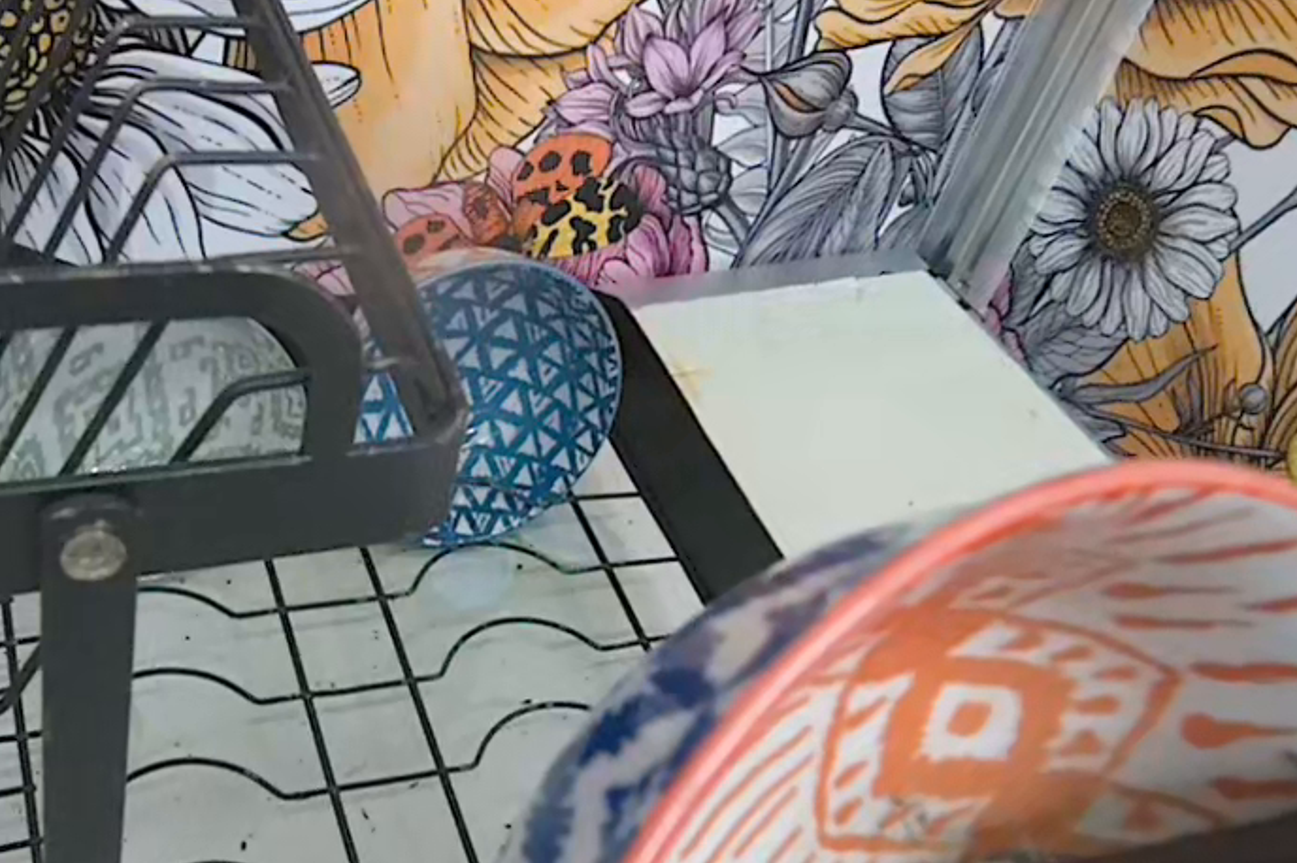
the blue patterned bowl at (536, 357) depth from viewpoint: 47.0 centimetres
